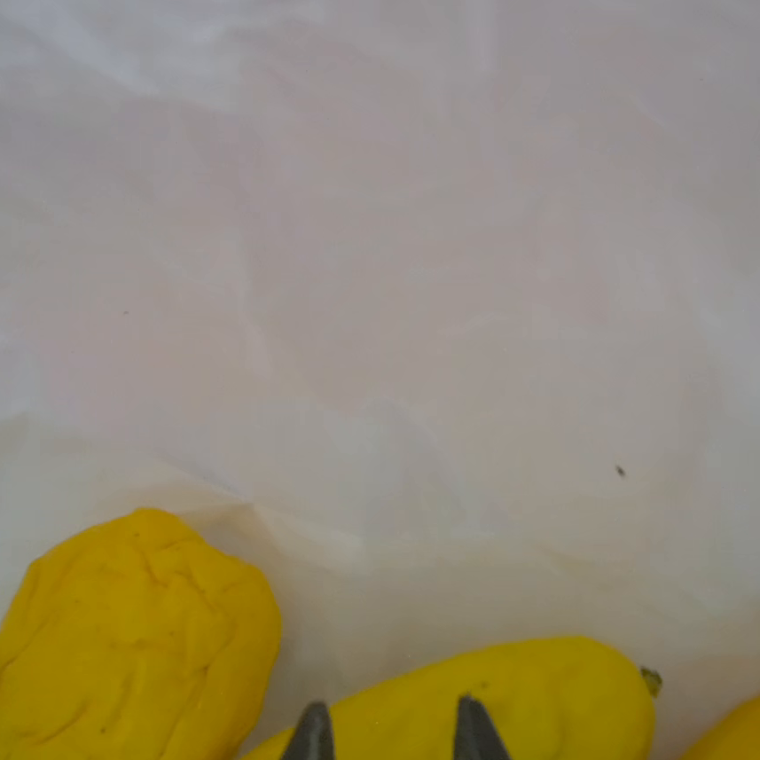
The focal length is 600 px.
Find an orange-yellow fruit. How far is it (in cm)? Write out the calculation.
Location: (134, 651)
Edge pixels: (12, 602), (236, 747)
Apparent size = √((236 - 12)² + (747 - 602)²) = 267 px
Real size ≈ 6.7 cm
Distance from the camera = focal length · real size / apparent size = 600 · 6.7 / 267 = 15.1 cm
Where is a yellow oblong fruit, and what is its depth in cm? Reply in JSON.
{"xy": [565, 695], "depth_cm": 15.9}
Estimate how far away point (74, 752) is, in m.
0.133
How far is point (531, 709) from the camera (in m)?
0.157
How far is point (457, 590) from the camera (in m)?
0.201
